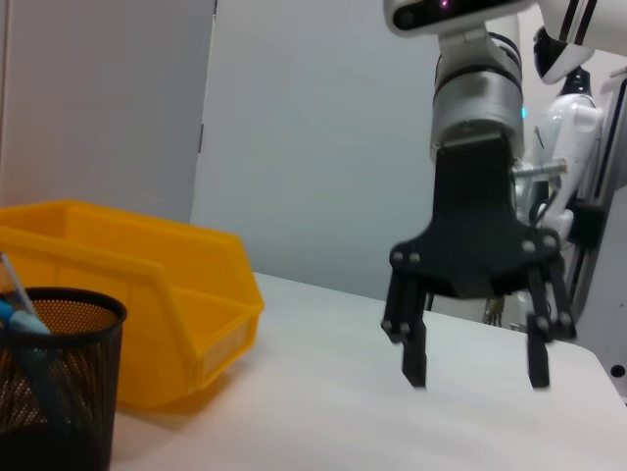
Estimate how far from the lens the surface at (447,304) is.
266 cm, roughly.
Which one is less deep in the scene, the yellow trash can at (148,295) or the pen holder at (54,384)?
The pen holder is closer to the camera.
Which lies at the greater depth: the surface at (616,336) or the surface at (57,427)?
It would be the surface at (616,336).
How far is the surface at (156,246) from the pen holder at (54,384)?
About 25 cm.
